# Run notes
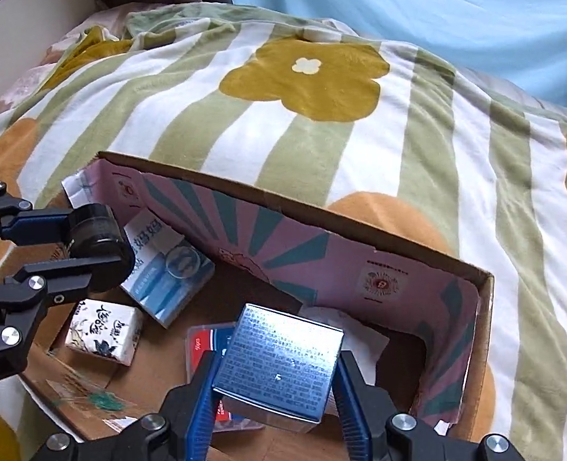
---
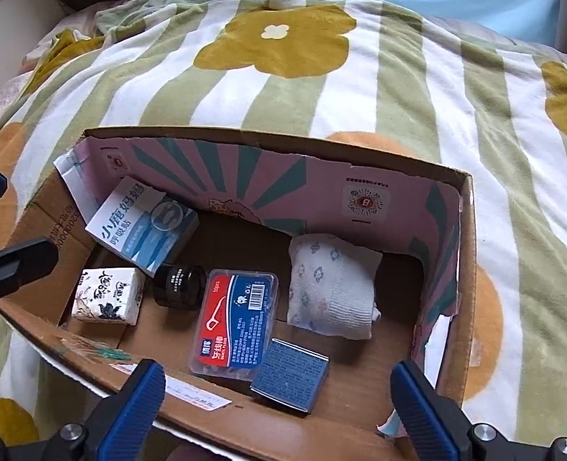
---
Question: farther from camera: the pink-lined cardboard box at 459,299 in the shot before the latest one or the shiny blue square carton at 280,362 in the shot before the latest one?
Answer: pink-lined cardboard box

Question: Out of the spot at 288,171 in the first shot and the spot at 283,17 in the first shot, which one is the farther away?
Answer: spot at 283,17 in the first shot

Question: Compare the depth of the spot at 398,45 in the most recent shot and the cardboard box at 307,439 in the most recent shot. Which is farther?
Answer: spot at 398,45 in the most recent shot

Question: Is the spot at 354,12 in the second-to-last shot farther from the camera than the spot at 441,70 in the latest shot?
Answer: yes

